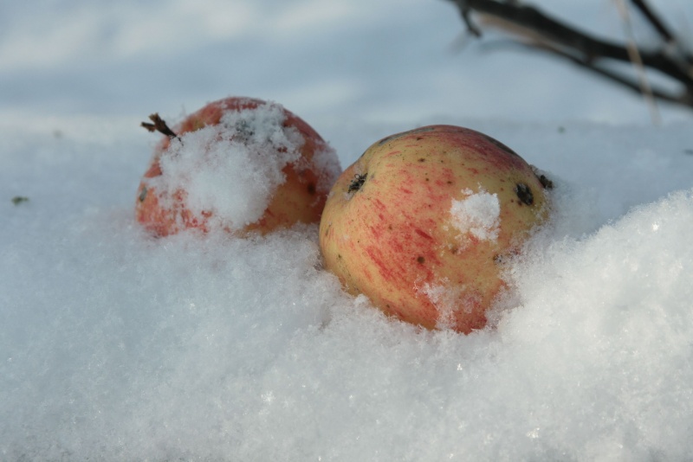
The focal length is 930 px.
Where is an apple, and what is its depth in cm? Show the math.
Location: (432, 224)
Edge pixels: (328, 269), (543, 176)
Span in pixels = sqrt((543 - 328)^2 + (269 - 176)^2) = 234 px
True span ≈ 7.0 cm
Depth = focal length * true span / span in pixels = 930 * 7.0 / 234 = 27.8 cm
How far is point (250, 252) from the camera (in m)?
0.310
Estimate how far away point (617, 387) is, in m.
0.250
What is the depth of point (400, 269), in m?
0.276
